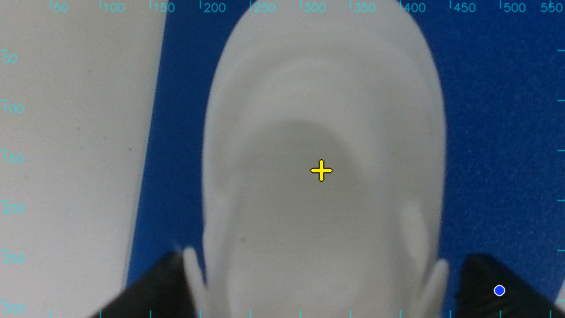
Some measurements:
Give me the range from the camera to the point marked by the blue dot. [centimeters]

10 cm.

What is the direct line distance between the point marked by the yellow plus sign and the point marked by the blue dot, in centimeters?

5 cm.

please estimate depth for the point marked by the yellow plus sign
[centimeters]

14 cm.

